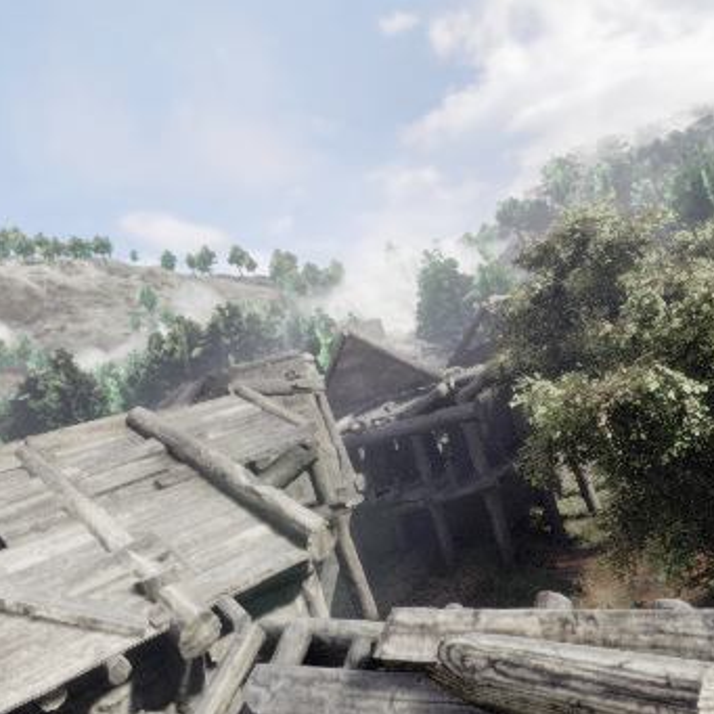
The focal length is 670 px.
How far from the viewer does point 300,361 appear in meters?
38.6

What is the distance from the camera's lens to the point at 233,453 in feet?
43.1

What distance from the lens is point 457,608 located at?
4.63 m

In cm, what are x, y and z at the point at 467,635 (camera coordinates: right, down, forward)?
(71, 174, 418)

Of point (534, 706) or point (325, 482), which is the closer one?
point (534, 706)

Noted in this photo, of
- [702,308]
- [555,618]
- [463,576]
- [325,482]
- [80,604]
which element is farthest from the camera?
[463,576]

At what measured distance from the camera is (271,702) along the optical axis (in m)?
4.98

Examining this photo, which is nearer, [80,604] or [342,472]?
[80,604]

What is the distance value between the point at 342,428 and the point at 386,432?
285 centimetres

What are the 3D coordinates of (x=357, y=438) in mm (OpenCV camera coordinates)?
(146, 2969, 24413)

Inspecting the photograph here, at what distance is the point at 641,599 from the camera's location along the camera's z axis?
16613 millimetres

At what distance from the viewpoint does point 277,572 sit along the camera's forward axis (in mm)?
9762

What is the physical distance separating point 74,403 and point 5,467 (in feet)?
216

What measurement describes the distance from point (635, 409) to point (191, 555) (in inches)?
261

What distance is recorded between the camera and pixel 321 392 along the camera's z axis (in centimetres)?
1750

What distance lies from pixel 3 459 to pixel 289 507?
577cm

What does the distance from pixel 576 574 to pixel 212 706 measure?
15.7 metres

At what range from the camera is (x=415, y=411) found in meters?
22.4

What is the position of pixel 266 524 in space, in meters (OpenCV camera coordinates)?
(-1.34, 2.64, 10.87)

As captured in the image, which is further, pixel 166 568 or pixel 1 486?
pixel 1 486

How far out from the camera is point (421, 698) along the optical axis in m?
4.19

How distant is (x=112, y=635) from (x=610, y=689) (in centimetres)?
718

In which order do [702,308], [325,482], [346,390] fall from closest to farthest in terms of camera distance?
[702,308], [325,482], [346,390]
